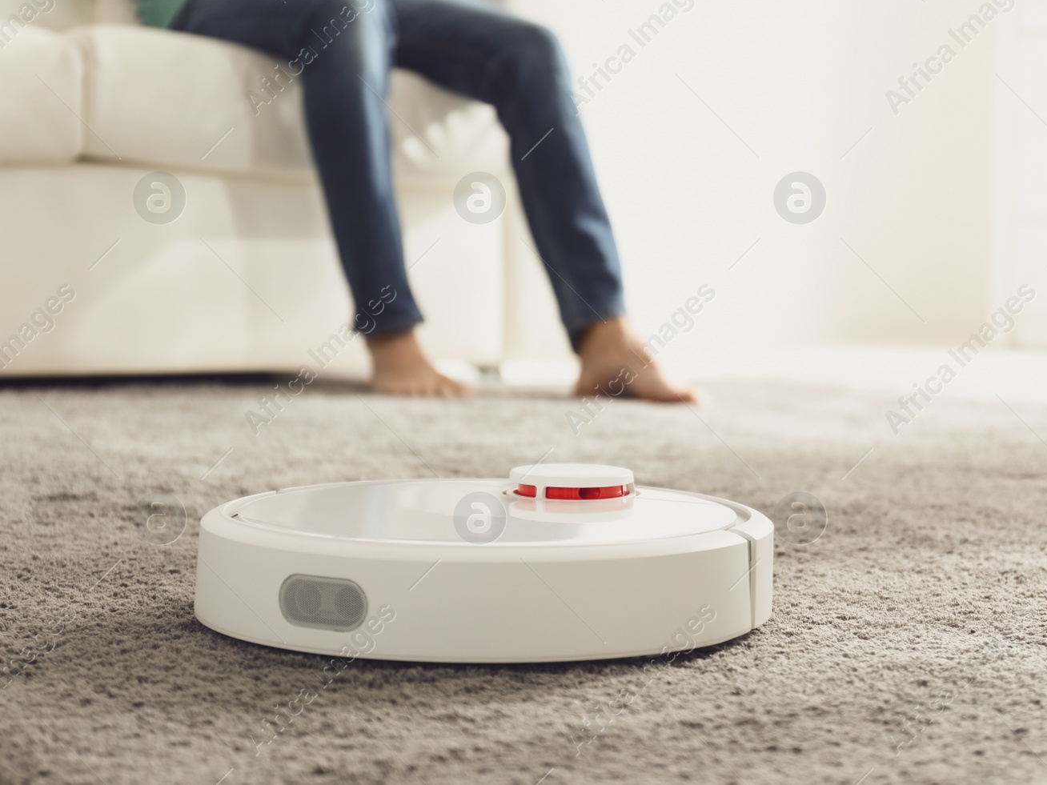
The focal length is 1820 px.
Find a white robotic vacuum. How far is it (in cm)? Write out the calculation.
Location: (483, 567)
Opposite edges: (196, 573), (770, 567)
Size in pixels = sqrt((770 - 196)**2 + (573 - 567)**2) = 574 px
True size ~ 36.7 cm
Distance from the camera = focal length * true size / size in pixels = 1820 * 36.7 / 574 = 116.4 cm
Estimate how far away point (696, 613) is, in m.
1.170
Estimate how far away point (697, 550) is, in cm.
116.6
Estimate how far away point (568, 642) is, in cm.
114.8
